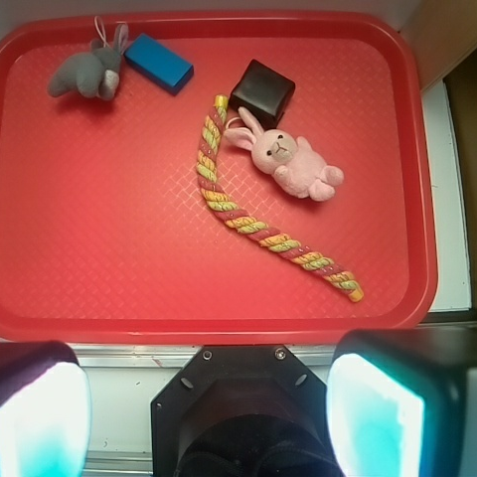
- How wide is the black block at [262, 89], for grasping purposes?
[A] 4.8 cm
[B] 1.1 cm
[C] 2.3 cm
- A
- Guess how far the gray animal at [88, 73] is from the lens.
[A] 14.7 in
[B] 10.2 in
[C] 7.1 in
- B
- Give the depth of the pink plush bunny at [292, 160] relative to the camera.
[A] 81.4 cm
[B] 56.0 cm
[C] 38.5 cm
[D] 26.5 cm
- D
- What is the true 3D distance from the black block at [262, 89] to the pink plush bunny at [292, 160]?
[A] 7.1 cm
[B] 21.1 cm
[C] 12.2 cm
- A
